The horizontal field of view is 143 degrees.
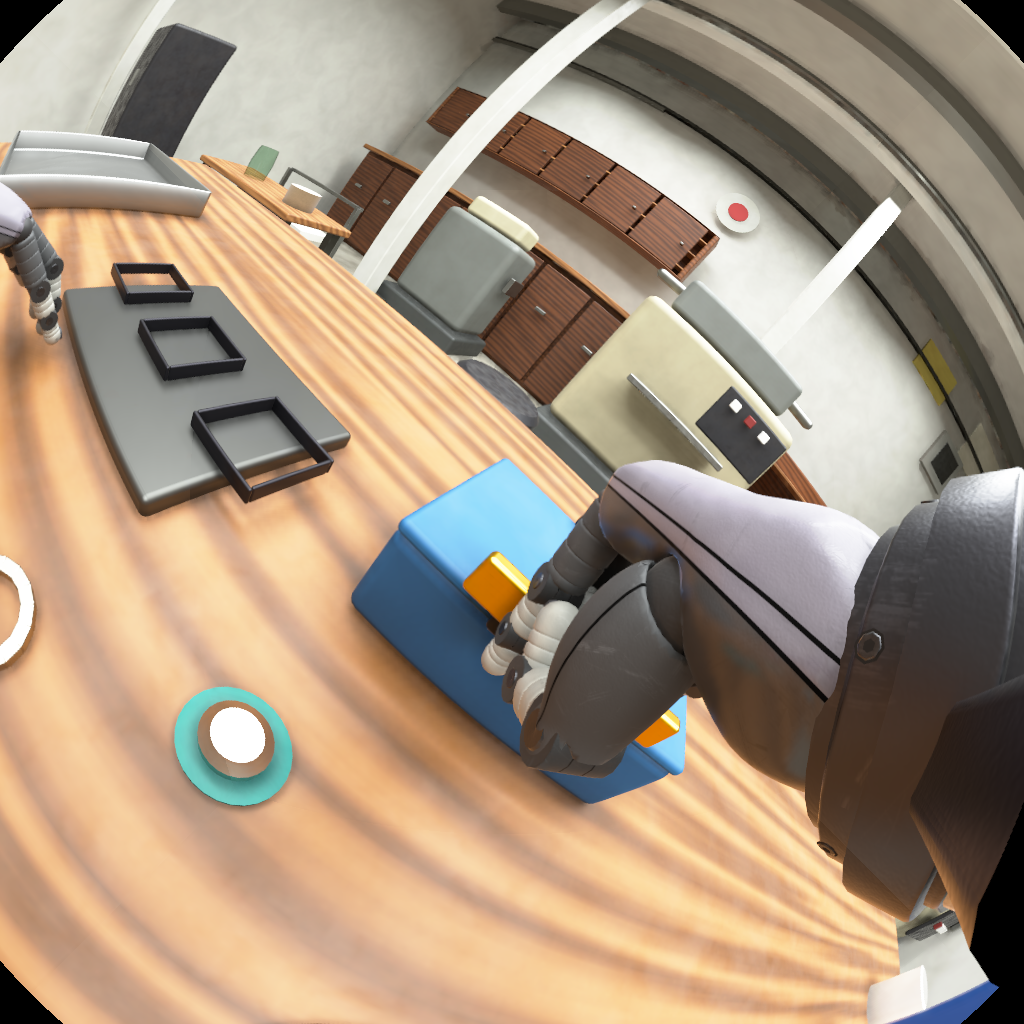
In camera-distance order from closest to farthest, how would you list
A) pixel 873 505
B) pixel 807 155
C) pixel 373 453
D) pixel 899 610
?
pixel 899 610 → pixel 373 453 → pixel 807 155 → pixel 873 505

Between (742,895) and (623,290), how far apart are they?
489.7 centimetres

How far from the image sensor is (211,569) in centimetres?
16.8

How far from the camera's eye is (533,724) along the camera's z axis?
0.305ft

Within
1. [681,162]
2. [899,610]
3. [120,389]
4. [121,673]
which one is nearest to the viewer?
[899,610]

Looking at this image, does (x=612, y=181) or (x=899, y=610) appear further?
(x=612, y=181)

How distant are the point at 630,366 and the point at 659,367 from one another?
0.205m

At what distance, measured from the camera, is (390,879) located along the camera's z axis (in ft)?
0.395

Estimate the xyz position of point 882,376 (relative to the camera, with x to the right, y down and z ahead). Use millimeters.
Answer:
(4350, -1591, 3236)

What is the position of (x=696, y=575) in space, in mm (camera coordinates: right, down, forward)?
(31, 11, 64)

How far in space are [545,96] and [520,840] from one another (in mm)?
6406

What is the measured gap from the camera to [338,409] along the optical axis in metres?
0.337

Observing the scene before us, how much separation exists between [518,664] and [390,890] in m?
0.124

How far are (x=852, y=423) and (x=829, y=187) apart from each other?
274.6cm

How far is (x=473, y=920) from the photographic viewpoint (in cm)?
12.2

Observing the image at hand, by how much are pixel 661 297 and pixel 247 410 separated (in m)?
4.751

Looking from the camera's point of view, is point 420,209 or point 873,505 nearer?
point 420,209

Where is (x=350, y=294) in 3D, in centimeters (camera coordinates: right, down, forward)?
(-26.1, -35.1, 56.4)

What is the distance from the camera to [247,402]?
22.7 centimetres

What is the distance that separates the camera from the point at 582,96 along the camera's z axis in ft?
10.565

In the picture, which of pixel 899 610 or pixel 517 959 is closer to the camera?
pixel 899 610

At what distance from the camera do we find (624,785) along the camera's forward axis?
19.2 cm

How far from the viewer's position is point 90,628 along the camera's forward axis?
0.338 ft
